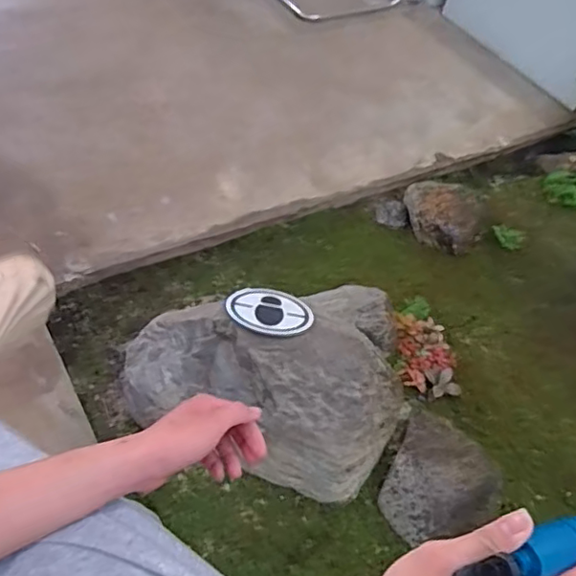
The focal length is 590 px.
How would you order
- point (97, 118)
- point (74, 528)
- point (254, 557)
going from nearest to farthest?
point (74, 528), point (254, 557), point (97, 118)

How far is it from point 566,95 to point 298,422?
1.684m

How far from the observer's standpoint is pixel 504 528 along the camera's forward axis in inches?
15.33

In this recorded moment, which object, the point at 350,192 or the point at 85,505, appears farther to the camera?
the point at 350,192

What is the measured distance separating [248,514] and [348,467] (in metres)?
0.206

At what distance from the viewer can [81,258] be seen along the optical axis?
135.6 cm

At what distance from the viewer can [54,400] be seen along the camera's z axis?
3.699 ft

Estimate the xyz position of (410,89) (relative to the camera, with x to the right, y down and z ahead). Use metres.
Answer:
(0.416, -0.676, 2.042)

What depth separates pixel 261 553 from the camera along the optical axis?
1.045m

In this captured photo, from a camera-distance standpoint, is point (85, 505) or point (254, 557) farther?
point (254, 557)

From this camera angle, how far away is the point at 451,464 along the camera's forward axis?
1084 millimetres

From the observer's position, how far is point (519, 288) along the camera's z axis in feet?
5.002

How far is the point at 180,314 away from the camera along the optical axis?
121.6cm

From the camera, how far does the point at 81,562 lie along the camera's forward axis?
1.447 ft

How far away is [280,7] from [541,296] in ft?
4.699

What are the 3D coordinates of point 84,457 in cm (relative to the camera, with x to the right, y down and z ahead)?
(-17.0, 14.2, 47.7)

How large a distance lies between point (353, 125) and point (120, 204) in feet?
2.610

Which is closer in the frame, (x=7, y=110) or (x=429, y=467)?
(x=429, y=467)

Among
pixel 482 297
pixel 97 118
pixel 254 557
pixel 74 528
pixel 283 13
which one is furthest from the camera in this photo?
pixel 283 13

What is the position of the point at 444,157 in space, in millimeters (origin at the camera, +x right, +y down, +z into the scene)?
(480, -402, 1852)

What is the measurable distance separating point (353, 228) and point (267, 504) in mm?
808

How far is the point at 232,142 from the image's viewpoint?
1.708 m

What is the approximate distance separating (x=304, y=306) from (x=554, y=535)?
0.846 metres
